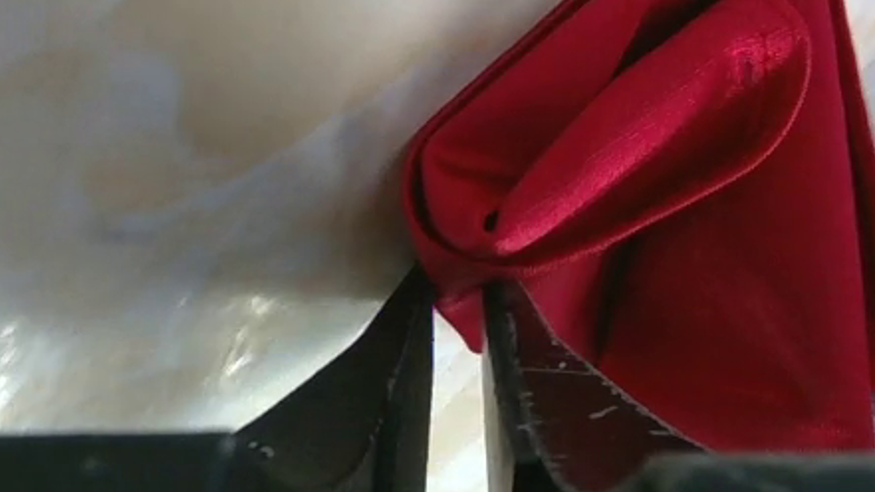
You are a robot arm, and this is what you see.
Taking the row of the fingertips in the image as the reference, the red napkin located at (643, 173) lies above it.
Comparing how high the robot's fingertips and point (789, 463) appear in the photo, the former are higher.
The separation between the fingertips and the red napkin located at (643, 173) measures 4 cm.
